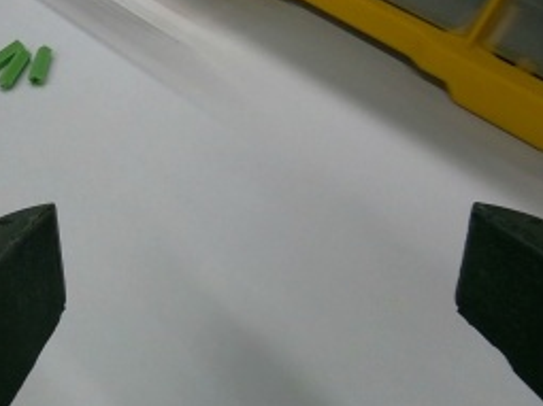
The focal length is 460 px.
> Report the depth value at pixel (482,128). Give it in mm. Return JSON.
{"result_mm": 243}
> how far away is pixel (216,302) from the camera in this shot
Give it in mm. Return JSON.
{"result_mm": 160}
> Please compute the straight-line distance between pixel (216,302) and pixel (182,339). Give it in mm. Return JSON.
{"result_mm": 17}
